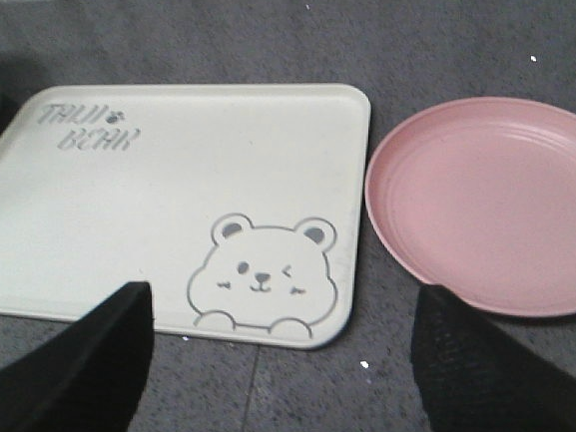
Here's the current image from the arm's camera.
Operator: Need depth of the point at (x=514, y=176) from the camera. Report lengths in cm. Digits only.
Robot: 39.8
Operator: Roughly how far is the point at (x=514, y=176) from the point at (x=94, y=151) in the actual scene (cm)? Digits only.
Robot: 39.1
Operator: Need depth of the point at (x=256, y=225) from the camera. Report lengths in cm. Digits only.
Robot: 41.0
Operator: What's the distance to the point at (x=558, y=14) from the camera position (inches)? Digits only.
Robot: 20.7
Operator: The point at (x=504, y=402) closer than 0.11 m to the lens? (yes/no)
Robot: yes
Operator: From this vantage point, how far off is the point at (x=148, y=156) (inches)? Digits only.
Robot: 18.9
